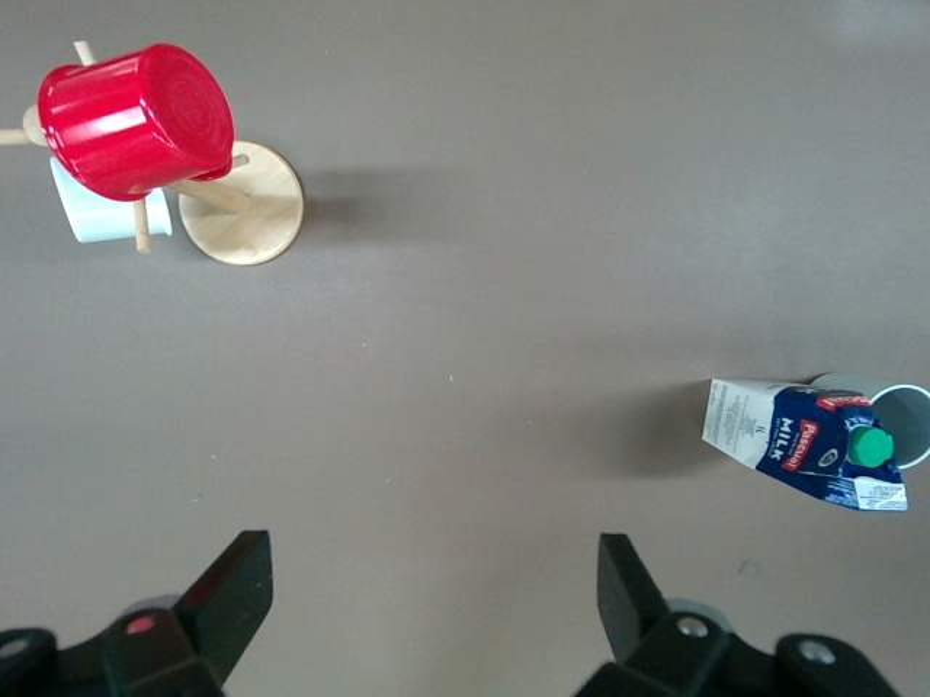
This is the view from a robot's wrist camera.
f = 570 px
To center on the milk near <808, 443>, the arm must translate right.
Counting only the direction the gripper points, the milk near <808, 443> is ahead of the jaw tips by 30.0 cm.
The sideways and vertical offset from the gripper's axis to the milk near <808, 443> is 29.3 cm right and 3.8 cm down.
